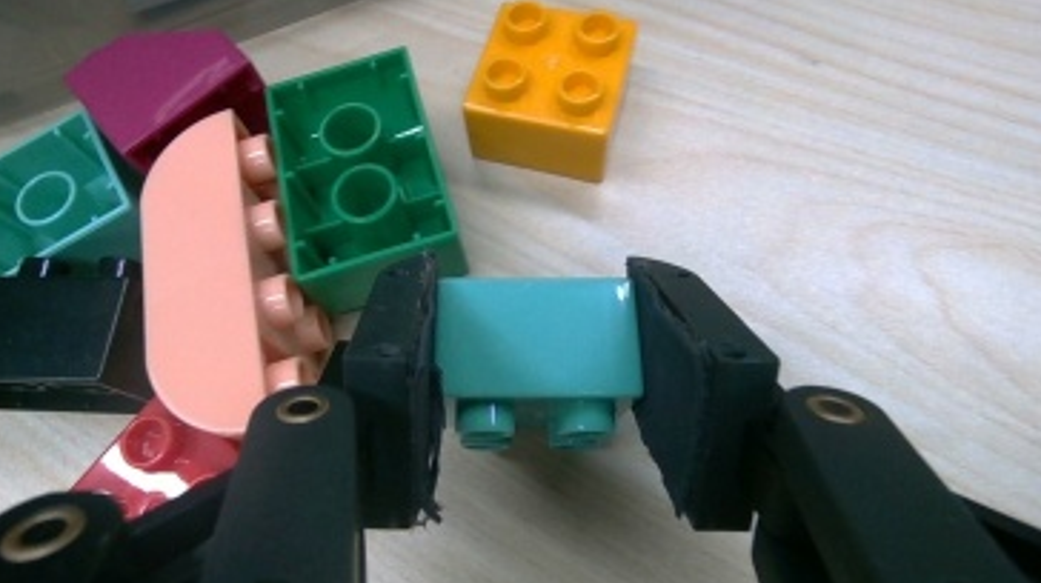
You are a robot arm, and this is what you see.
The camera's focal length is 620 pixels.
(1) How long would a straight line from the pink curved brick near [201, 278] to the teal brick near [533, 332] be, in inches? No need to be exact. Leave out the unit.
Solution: 2
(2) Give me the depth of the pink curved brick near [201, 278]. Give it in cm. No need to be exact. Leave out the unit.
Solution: 11
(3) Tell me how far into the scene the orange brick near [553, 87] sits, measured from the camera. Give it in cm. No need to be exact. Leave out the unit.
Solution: 13
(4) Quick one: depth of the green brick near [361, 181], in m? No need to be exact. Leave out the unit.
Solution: 0.11
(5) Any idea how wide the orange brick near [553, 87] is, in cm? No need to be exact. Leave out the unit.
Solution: 3
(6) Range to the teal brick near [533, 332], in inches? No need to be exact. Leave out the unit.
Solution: 4
